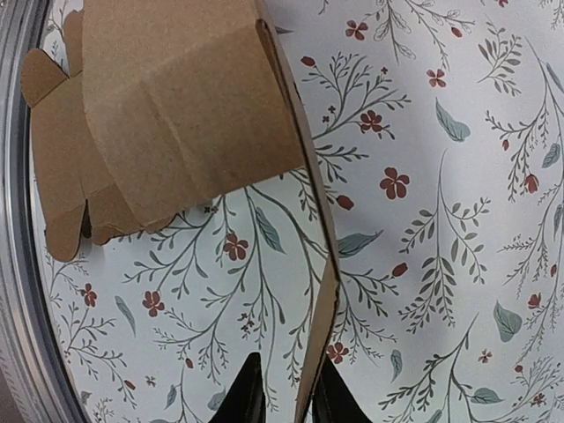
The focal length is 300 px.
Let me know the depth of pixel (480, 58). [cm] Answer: roughly 14.1 centimetres
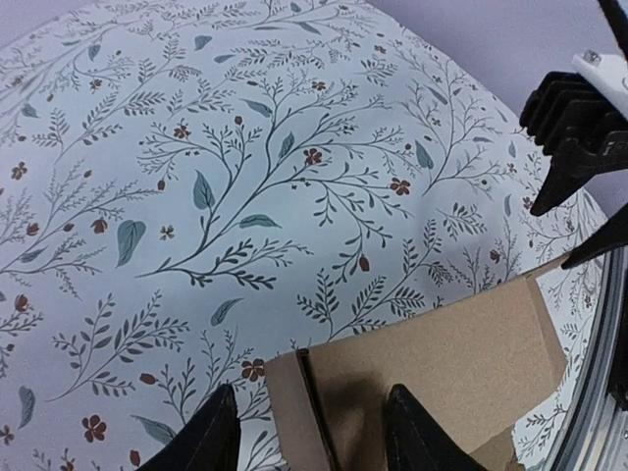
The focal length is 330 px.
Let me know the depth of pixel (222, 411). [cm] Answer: roughly 7.6 centimetres
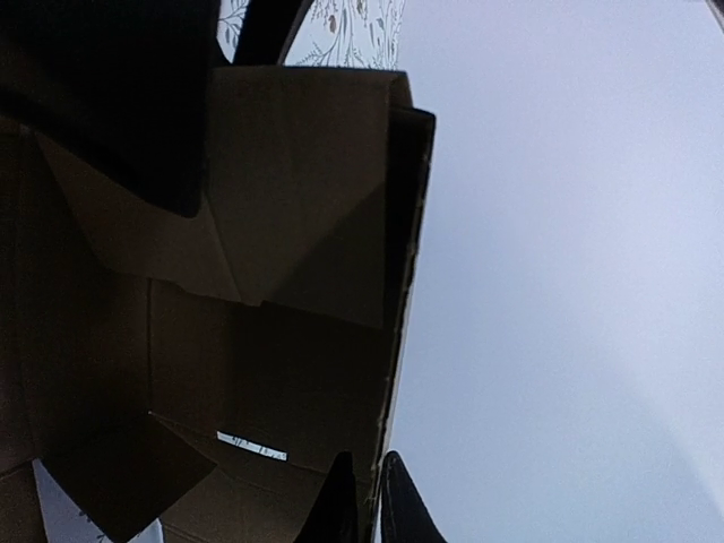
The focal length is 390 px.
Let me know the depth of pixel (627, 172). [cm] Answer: roughly 41.4 centimetres
